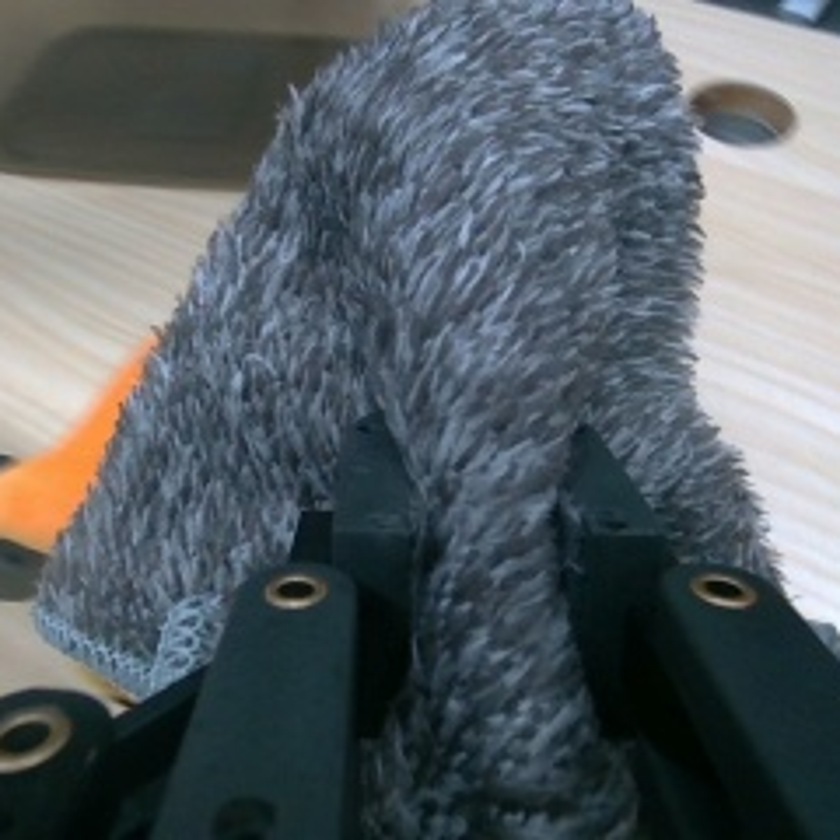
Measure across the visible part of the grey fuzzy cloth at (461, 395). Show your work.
Physical size ≈ 9.2 cm
Edge pixels: (205, 257), (775, 565)
Apparent size = √((775 - 205)² + (565 - 257)²) = 648 px
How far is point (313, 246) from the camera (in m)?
0.11
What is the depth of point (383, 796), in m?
0.08
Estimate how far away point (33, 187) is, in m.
0.35
